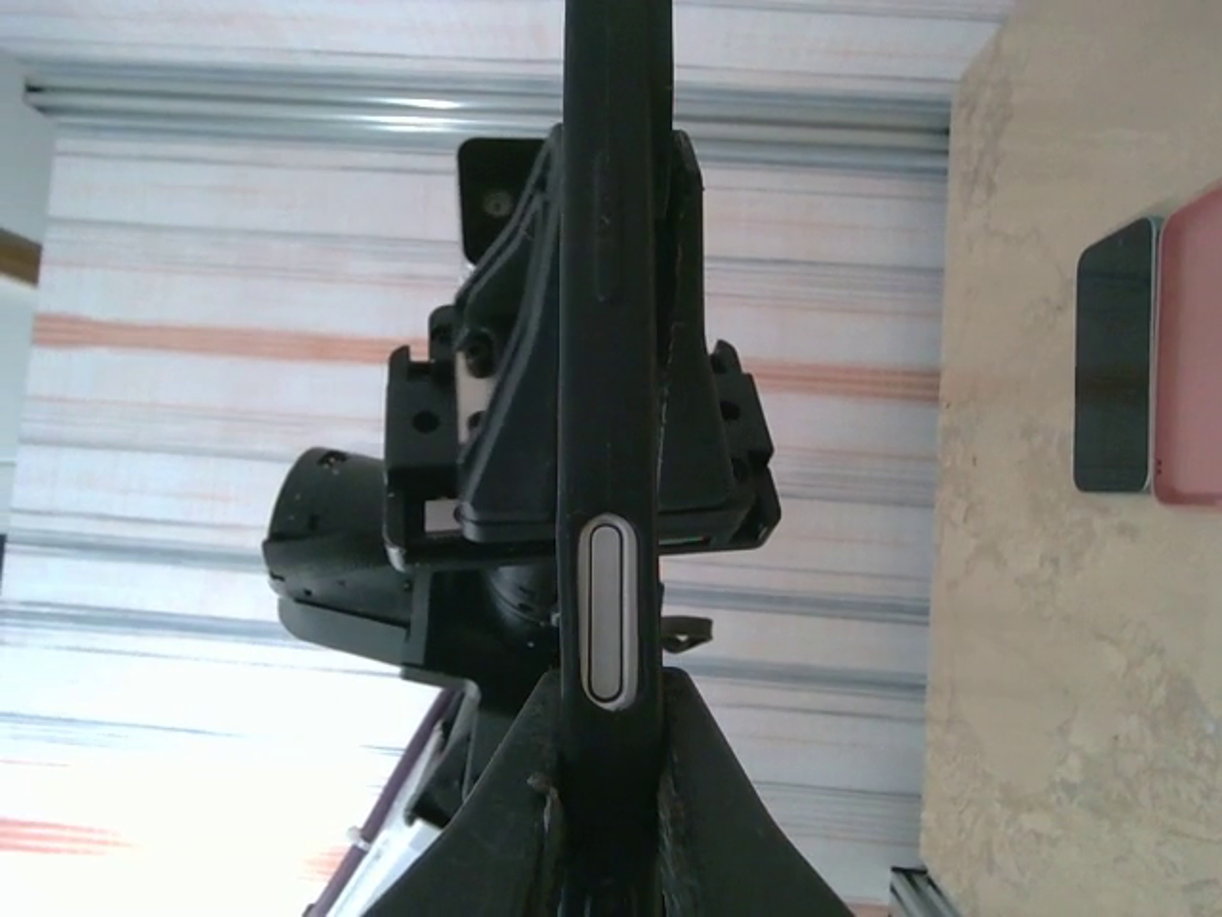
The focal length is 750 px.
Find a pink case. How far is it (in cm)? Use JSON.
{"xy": [1190, 266], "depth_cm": 36.7}
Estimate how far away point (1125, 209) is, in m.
0.429
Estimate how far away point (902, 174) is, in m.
0.763
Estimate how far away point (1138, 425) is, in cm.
39.2
